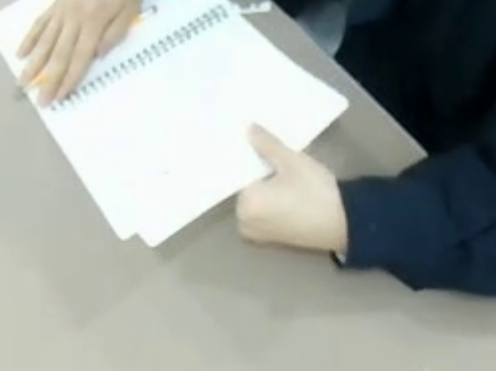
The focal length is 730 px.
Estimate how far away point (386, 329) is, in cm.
58.8
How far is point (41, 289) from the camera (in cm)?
61.7
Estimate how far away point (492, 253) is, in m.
0.54
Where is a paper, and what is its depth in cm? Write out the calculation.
Position in the image: (151, 131)
Opposite edges: (93, 196), (251, 26)
Span in the image = sqrt((251 - 93)^2 + (196 - 26)^2) = 232 px
True span: about 22.7 cm
Depth = focal length * true span / span in the image = 730 * 22.7 / 232 = 71.4 cm
